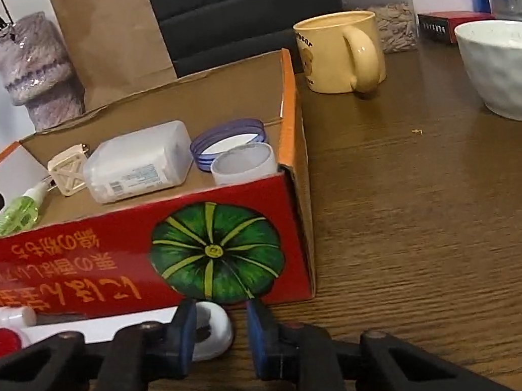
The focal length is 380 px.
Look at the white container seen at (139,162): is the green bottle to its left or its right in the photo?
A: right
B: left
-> B
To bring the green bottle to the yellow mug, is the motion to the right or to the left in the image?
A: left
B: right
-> B
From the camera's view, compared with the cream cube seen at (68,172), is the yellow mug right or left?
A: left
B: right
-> B
